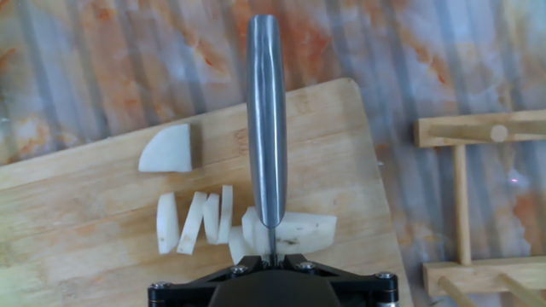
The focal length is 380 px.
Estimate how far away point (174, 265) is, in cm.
29.9
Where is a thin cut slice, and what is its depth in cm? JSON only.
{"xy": [167, 228], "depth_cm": 26.8}
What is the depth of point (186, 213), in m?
0.29
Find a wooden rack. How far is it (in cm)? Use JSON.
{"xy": [514, 275], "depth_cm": 29.1}
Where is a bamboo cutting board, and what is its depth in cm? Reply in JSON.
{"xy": [82, 260], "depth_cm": 30.3}
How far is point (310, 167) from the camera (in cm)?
29.0
